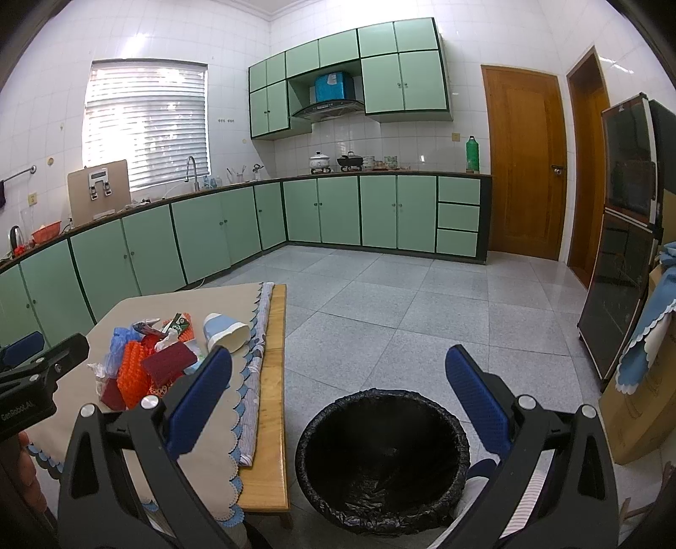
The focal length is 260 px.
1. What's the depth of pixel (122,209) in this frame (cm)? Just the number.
136.7
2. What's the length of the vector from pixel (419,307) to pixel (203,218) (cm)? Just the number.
177.1
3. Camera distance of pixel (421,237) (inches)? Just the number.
85.7
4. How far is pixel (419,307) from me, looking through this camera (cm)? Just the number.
145.6
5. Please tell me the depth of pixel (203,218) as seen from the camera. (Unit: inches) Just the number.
74.2
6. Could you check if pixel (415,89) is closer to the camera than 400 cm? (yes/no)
Yes
